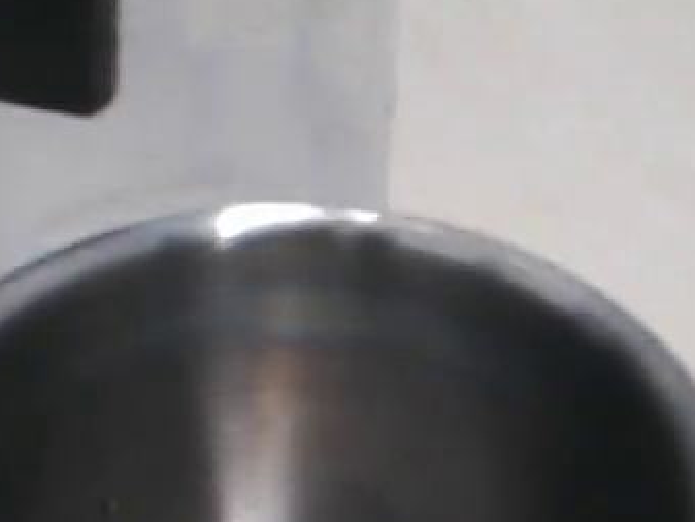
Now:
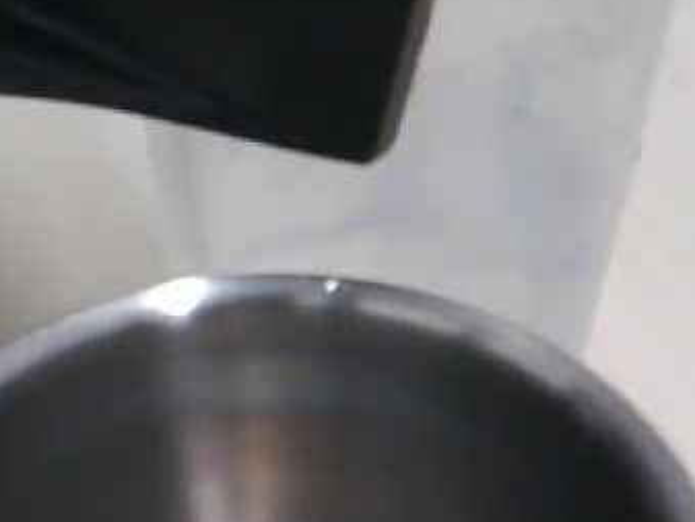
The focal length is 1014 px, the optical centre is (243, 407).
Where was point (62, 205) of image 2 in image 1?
out of view
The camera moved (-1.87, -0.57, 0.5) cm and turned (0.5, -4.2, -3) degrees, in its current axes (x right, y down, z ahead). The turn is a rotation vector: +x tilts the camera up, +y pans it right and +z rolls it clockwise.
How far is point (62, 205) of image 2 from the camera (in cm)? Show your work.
In image 1: out of view, so can't triangulate
Depth ≈ 28.4 cm
